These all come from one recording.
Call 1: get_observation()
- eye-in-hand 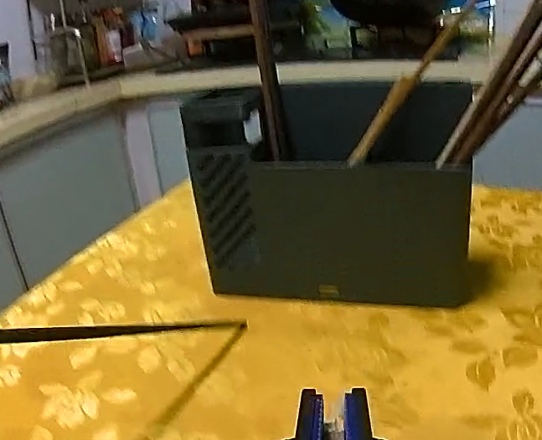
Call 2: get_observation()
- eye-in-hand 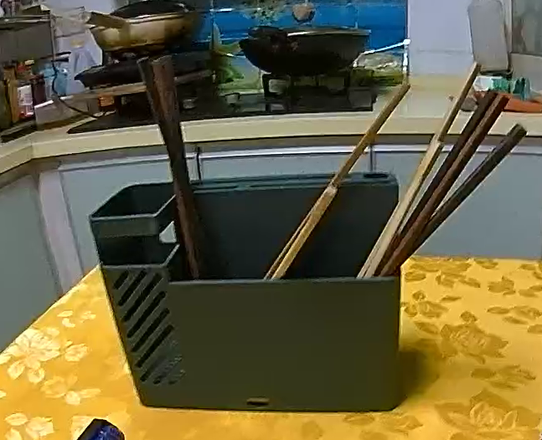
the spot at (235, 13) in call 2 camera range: 151.5 cm.
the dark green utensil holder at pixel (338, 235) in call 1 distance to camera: 37.6 cm.
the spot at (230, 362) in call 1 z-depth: 34.8 cm.
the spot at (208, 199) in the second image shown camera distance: 36.7 cm.
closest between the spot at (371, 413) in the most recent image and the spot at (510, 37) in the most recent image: The spot at (371, 413) in the most recent image.
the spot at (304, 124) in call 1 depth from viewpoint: 39.4 cm.
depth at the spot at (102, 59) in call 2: 159.4 cm.
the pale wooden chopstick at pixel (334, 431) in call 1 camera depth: 11.0 cm.
